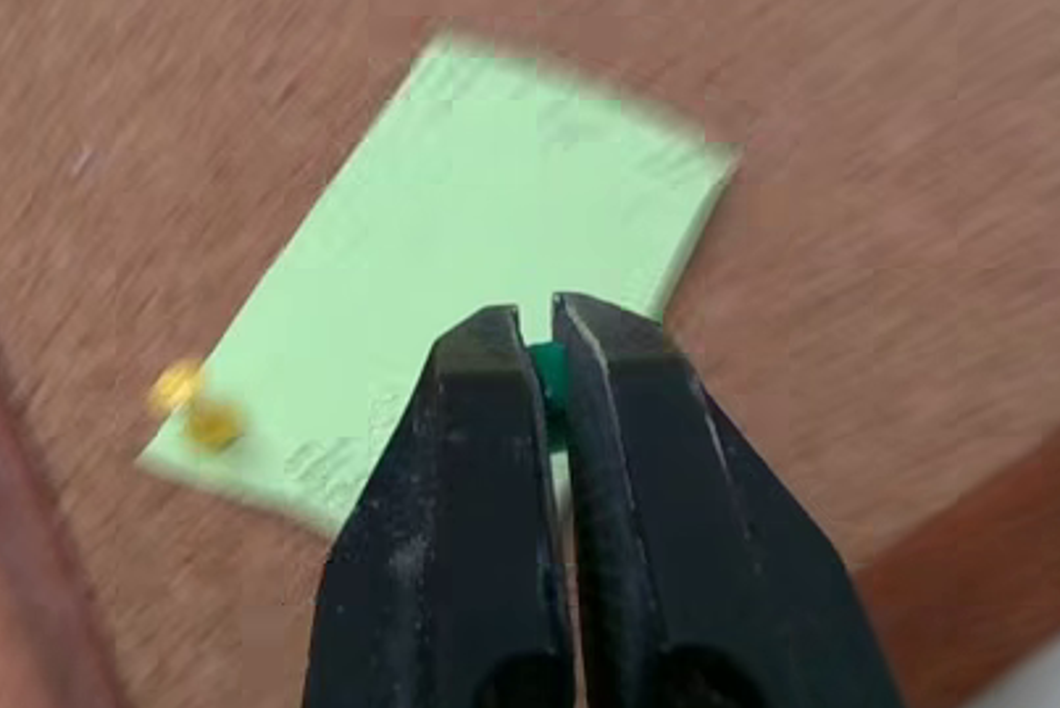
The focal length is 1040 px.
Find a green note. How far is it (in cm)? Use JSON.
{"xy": [508, 185], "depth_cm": 15.7}
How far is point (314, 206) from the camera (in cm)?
15.8
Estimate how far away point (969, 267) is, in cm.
14.5
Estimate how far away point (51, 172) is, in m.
0.165
